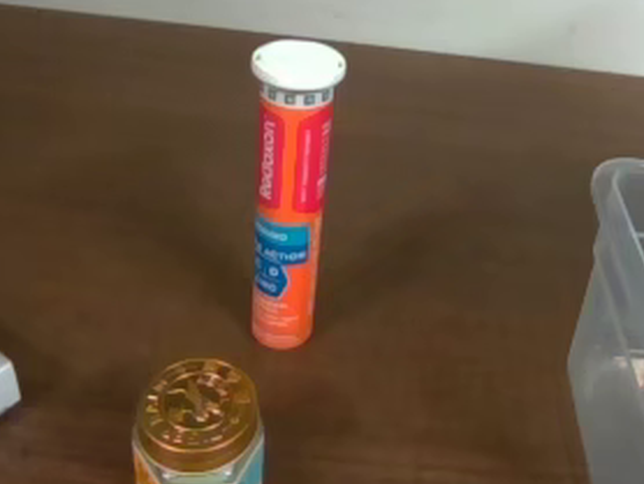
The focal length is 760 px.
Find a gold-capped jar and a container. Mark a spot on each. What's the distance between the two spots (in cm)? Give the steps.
Gold-capped jar: at (198, 427), depth ≈ 23.6 cm
Container: at (295, 66), depth ≈ 27.7 cm
Difference in the image plane ≈ 12.1 cm
Depth difference = 27.7 - 23.6 = 4.1 cm
Total distance = √(difference in the image plane² + depth difference²) = √(12.1² + 4.1²) = 12.8 cm
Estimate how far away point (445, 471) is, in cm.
28.8
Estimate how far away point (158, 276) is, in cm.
36.9
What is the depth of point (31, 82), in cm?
53.0
